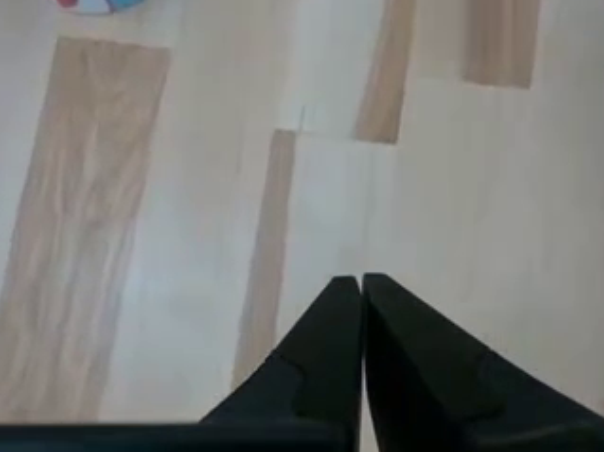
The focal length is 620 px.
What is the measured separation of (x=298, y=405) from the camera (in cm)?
6.3

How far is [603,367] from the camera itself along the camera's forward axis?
0.199 meters

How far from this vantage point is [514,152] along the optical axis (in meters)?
0.210

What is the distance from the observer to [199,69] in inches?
8.91

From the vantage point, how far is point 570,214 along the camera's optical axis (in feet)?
0.675

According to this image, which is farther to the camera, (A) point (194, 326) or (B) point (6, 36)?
(B) point (6, 36)

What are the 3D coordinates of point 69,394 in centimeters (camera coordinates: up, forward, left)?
(-5.9, 21.7, 8.2)

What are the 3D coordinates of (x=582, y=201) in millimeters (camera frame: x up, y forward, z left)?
(8, 206, -94)

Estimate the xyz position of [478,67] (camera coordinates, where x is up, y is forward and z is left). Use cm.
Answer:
(5.7, 21.5, -6.2)

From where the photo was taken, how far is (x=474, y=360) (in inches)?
2.87

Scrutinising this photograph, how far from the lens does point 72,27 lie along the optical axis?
23.4cm

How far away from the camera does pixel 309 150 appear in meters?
0.218

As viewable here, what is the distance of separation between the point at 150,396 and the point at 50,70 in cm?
12.8

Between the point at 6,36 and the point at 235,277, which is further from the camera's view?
the point at 6,36

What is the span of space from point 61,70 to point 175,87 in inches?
1.82

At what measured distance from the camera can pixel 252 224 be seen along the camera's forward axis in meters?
0.217

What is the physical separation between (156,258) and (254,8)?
99 mm

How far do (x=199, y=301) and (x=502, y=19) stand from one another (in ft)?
0.482

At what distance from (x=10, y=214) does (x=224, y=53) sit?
100mm

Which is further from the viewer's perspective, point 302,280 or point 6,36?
point 6,36

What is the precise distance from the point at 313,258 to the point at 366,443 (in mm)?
63
